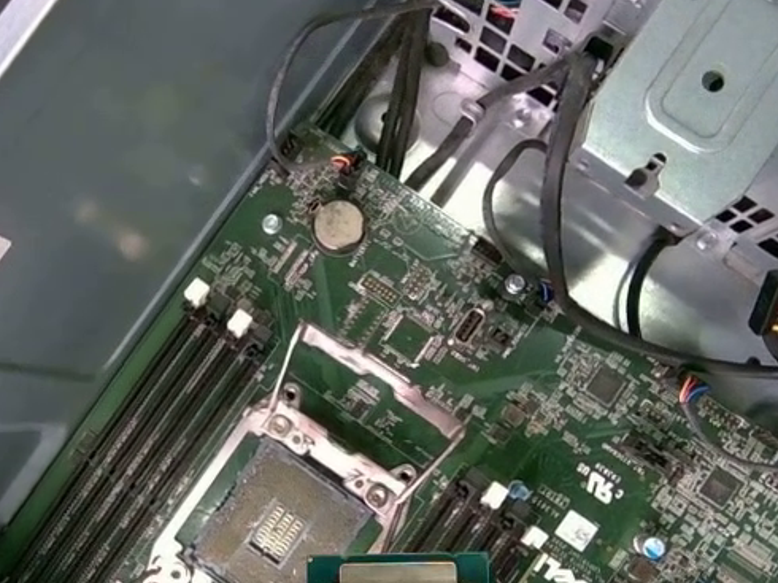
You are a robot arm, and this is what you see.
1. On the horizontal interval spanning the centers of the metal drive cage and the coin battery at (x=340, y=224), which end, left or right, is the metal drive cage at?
right
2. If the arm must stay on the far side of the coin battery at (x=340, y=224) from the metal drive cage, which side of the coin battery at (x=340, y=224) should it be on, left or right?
left
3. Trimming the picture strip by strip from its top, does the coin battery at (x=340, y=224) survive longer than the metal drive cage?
yes
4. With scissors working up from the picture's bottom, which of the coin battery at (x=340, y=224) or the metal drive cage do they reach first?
the coin battery
